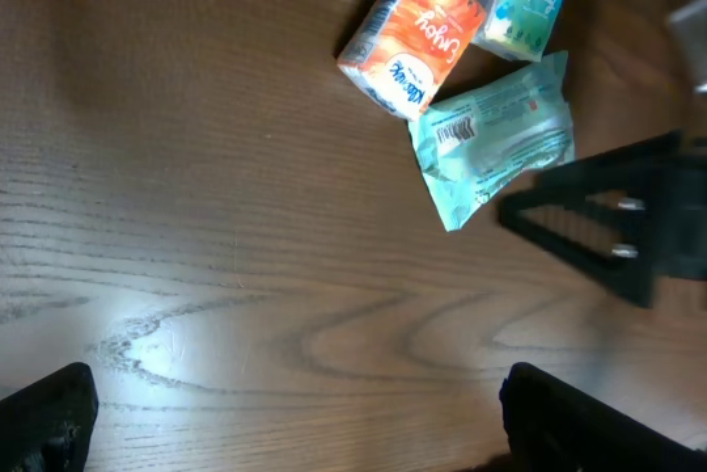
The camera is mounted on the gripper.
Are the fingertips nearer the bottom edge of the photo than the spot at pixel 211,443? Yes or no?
no
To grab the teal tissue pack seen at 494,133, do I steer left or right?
right
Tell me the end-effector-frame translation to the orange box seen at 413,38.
6.1 cm right; 6.8 cm up; 17.1 cm forward
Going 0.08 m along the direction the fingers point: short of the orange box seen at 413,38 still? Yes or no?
yes
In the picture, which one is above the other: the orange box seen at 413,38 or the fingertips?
the orange box seen at 413,38
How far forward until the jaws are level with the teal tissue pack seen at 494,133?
19.2 cm
